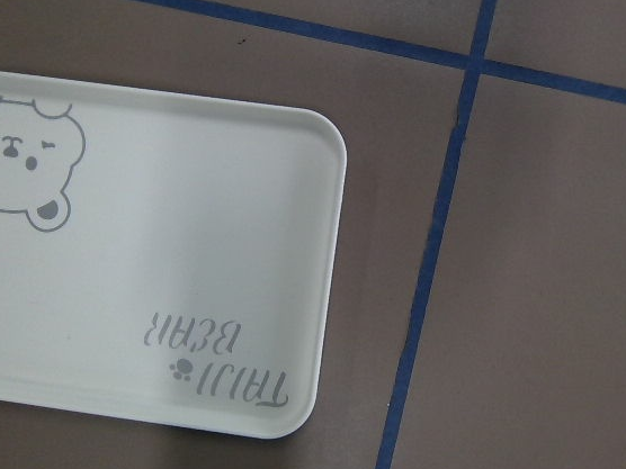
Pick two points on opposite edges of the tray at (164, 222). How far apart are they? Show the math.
Actual span: about 22.7 cm
Edges: (131, 419), (171, 93)
Span in the image = sqrt((171 - 131)^2 + (419 - 93)^2) = 328 px
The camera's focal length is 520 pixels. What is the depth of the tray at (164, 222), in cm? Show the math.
Distance = focal length * actual span / span in the image = 520 * 22.7 / 328 = 36.0 cm
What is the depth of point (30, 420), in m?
0.366
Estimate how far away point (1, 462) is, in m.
0.367
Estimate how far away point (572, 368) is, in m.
0.358
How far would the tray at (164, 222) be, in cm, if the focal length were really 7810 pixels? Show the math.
Distance = focal length * actual span / span in the image = 7810 * 22.7 / 328 = 540.5 cm
